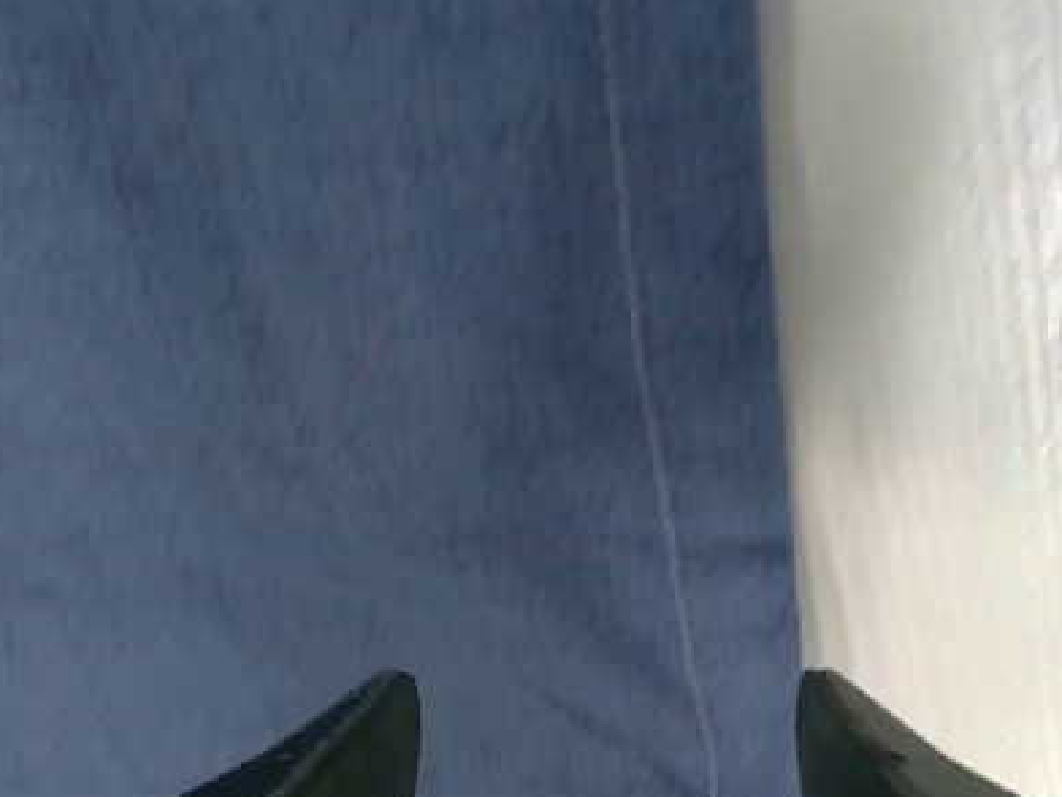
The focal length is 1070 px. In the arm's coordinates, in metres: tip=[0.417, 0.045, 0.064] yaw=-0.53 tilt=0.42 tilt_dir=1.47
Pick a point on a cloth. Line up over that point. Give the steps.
Cloth: pixel (266, 302)
Going straight down, the gripper lands at: (648, 560)
Error right in the image ≈ -0.061 m
Error up in the image ≈ 0.042 m
Image right, in the arm's axes = (cos(yaw), sin(yaw)) = (cos(-0.53), sin(-0.53)) = (0.863, -0.506)
Image up, in the arm's axes = (-sin(yaw), cos(yaw)) = (0.506, 0.863)
Move = error right × image right + error up × image up = -0.061 × (0.863, -0.506) + 0.042 × (0.506, 0.863) = (-0.031, 0.067) m
Goal = tip + move = (0.417, 0.045) + (-0.031, 0.067) = (0.386, 0.112) m
Length of the move = √((-0.031)² + 0.067²) = 0.074 m
Lined up already (within 0.02 m)? 0.074 ≥ 0.02, so no
